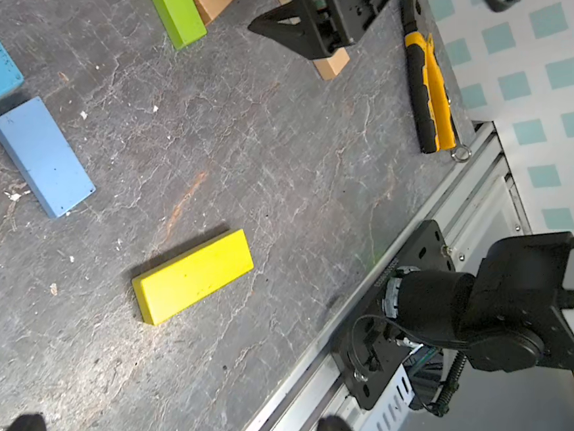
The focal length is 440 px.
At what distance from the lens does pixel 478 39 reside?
61.6 centimetres

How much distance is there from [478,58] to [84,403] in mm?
597

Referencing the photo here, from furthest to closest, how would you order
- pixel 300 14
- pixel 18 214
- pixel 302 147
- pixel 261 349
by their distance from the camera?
pixel 302 147, pixel 261 349, pixel 300 14, pixel 18 214

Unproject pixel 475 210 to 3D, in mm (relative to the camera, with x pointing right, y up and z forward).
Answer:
(214, 7, 602)

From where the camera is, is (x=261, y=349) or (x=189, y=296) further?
(x=261, y=349)

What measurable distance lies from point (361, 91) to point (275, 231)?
18.1cm

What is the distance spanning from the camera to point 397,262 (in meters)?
0.467

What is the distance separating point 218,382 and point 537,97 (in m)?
0.519

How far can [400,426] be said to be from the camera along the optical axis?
0.455 metres

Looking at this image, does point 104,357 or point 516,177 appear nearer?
point 104,357

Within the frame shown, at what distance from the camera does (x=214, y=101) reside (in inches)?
12.86

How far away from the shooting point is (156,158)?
0.286m

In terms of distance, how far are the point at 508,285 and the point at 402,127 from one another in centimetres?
19.3

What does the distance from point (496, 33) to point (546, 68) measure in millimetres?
66

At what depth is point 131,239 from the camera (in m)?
0.269

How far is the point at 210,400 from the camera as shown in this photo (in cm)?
30.5

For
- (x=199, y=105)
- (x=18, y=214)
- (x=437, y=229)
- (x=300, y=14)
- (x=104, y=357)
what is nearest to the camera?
(x=18, y=214)

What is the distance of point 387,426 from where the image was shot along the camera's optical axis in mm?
440

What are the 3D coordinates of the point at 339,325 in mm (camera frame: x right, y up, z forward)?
(40, -88, 409)

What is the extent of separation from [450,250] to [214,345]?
1.006ft

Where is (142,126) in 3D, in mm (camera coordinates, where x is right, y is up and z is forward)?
(-97, 56, 280)

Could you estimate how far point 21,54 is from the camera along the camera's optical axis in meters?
0.224

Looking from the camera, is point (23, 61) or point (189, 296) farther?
point (189, 296)
